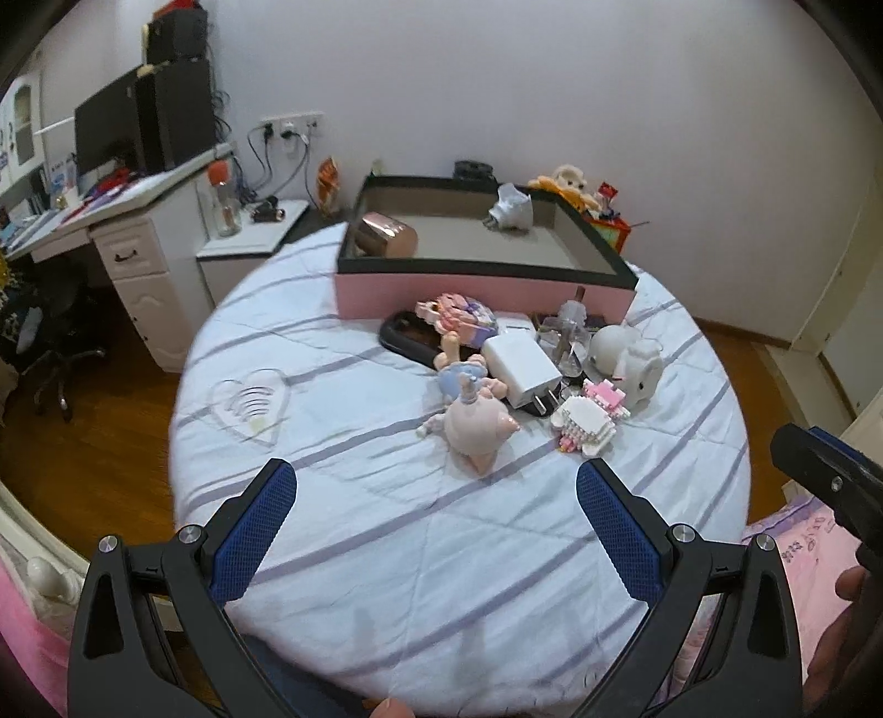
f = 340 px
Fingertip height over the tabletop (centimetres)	7.4
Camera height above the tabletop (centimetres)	19.3
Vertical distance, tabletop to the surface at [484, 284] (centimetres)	3.5
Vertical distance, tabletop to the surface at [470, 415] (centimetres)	3.3
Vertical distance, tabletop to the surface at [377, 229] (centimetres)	4.2
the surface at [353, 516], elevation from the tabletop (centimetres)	0.0
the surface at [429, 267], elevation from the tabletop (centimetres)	4.8
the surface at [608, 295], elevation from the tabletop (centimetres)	3.5
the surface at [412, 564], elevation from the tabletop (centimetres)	0.0
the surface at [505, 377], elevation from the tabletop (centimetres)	2.2
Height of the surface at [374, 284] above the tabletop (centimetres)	3.2
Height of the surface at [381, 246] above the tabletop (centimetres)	3.2
